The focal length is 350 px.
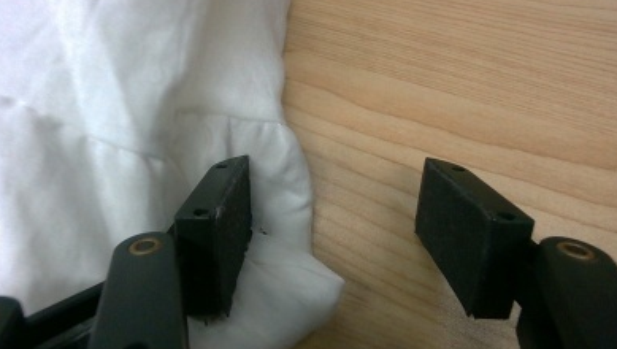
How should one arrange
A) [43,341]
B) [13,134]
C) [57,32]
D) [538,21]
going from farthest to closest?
[538,21] → [57,32] → [13,134] → [43,341]

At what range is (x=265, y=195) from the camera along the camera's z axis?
10.1 cm

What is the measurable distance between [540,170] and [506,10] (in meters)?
0.09

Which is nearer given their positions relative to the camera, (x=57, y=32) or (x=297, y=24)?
(x=57, y=32)

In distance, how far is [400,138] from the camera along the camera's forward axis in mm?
129

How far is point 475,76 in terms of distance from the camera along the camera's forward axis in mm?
143

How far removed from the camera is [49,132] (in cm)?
10.5

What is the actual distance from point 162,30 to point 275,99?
5.0 cm

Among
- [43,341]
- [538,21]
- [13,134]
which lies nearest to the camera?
[43,341]

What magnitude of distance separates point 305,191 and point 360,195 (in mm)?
26

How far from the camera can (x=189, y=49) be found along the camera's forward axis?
126mm

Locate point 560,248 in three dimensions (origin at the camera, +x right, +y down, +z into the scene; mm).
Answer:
(47, 14, 65)

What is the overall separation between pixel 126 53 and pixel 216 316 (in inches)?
3.77

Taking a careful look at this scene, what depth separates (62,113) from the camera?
11.1 cm

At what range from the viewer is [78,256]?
90 mm

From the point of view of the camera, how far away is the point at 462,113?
134 millimetres

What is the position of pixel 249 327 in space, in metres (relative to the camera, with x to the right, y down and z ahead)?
(-0.014, 0.035, 0.080)

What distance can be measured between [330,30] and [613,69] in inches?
4.64

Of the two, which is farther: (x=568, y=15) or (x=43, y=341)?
(x=568, y=15)

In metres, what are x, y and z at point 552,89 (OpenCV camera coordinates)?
(0.097, -0.034, 0.138)

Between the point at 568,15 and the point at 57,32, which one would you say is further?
the point at 568,15

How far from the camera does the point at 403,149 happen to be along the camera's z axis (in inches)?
5.00

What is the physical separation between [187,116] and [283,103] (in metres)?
0.04
